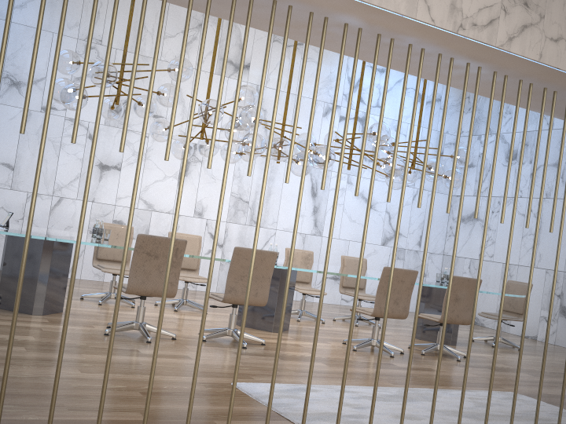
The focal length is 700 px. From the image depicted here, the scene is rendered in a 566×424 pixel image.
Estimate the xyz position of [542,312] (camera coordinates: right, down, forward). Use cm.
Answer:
(450, 175, 1225)

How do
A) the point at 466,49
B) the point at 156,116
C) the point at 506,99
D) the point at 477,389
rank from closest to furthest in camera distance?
the point at 466,49 → the point at 506,99 → the point at 477,389 → the point at 156,116

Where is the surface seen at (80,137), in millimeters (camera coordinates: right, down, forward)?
(-3201, -1187, 10932)

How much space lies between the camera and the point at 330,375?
20.4 feet

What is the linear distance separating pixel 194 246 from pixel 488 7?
6156 mm

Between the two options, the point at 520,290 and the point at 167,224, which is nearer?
the point at 520,290

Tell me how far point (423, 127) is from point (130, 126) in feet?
20.0

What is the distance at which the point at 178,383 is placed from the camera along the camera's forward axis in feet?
16.5

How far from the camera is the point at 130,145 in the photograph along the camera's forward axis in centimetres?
1133

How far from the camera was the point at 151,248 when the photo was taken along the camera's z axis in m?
6.49

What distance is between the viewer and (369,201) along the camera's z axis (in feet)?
13.8

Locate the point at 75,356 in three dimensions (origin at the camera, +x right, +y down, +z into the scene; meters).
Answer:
(-1.62, 1.13, 5.42)

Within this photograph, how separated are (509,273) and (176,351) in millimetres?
8496

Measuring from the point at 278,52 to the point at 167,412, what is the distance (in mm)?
9294

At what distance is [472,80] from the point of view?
5.15 m

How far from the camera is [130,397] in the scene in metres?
4.45

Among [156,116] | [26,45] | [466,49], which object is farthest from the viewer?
[156,116]

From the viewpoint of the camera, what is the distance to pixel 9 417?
12.1 ft

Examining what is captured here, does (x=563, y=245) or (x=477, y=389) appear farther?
(x=563, y=245)

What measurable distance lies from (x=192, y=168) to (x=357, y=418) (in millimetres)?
7722

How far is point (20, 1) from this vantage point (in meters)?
10.4

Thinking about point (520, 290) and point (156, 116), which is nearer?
point (520, 290)

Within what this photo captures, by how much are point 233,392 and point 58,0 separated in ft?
28.5
